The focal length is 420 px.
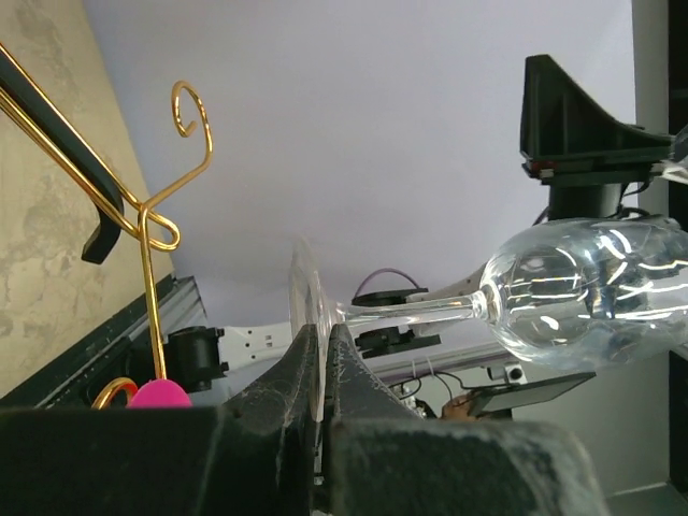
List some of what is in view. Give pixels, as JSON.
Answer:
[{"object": "clear stemmed wine glass", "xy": [570, 302]}]

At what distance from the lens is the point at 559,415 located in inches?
75.18

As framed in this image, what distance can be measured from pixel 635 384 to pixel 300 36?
2.034 m

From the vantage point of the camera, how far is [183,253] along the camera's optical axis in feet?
2.812

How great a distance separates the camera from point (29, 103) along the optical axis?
14.5 centimetres

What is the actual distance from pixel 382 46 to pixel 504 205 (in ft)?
1.228

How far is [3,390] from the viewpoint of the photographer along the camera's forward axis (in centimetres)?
41.4

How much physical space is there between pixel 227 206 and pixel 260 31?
1.070 feet

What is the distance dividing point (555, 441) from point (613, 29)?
919mm

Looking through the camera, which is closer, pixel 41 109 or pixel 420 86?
pixel 41 109

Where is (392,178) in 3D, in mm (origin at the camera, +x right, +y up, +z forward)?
(84, 159, 806)

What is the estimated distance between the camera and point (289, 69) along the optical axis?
75.8 cm

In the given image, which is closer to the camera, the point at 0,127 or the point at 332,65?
the point at 0,127

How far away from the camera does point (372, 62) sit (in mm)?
750

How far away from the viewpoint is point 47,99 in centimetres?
15.4

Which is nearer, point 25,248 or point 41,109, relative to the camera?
point 41,109

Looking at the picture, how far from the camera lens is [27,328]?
0.456 m

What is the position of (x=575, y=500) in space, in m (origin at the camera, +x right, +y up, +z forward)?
(0.016, -0.017, 0.029)
